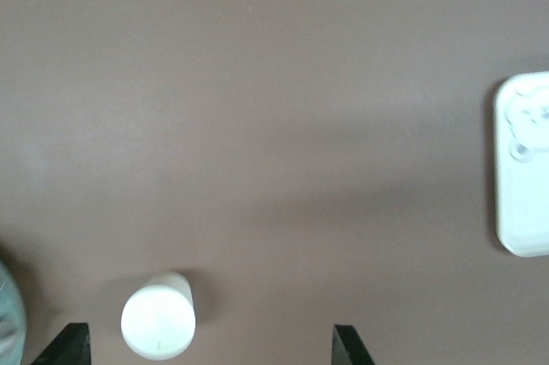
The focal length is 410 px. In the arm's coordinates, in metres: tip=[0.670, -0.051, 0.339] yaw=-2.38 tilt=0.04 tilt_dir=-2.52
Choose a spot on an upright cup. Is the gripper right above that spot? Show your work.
Upright cup: at (157, 317)
Where the gripper would land: (218, 216)
Gap right in the picture: about -0.066 m
Gap up in the picture: about -0.094 m
Picture right, in the arm's axes = (cos(yaw), sin(yaw)) = (cos(-2.38), sin(-2.38)) = (-0.724, -0.690)
Picture up, in the arm's axes = (-sin(yaw), cos(yaw)) = (0.690, -0.724)
Move = gap right * picture right + gap up * picture up = -0.066 * (-0.724, -0.690) + (-0.094) * (0.690, -0.724) = (-0.017, 0.114) m
Goal = tip + move = (0.670, -0.051) + (-0.017, 0.114) = (0.653, 0.063) m
Distance to move = sqrt((-0.017)^2 + 0.114^2) = 0.115 m
Lined up (within 0.02 m)? 0.115 >= 0.02, so no
